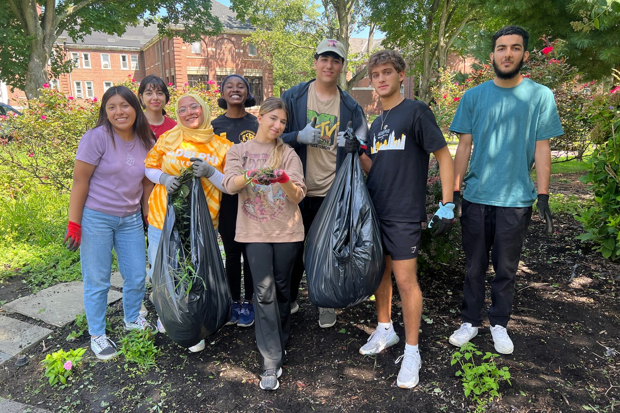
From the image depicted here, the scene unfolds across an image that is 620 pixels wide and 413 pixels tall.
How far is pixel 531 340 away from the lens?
2.47m

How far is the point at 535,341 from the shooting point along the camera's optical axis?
2.46 m

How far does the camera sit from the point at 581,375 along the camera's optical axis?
7.00 feet

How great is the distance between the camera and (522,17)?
6.24m

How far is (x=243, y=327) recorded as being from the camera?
9.11ft

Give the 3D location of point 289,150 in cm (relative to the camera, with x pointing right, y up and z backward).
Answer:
(-12, 33, -227)

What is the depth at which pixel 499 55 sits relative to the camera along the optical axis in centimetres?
225

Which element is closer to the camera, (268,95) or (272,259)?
(272,259)

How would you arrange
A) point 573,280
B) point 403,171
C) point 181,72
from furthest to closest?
point 181,72
point 573,280
point 403,171

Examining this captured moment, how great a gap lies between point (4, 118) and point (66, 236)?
4.39m

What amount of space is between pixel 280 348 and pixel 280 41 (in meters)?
22.6

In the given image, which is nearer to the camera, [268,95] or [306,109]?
[306,109]

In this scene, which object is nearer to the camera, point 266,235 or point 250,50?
point 266,235

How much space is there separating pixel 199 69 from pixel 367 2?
17786 millimetres

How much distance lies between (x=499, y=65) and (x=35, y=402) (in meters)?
3.23

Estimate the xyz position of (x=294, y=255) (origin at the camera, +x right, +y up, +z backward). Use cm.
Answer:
(-9, -29, -227)

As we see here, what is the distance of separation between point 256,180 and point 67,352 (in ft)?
5.75

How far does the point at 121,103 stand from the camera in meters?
2.39

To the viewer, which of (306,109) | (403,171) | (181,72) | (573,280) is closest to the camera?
(403,171)

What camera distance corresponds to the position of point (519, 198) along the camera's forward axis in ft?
7.42

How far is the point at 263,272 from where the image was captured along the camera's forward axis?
2.16 meters

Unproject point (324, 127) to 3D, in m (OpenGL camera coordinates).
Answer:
(0.09, 0.51, -2.51)

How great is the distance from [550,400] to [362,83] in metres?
38.7
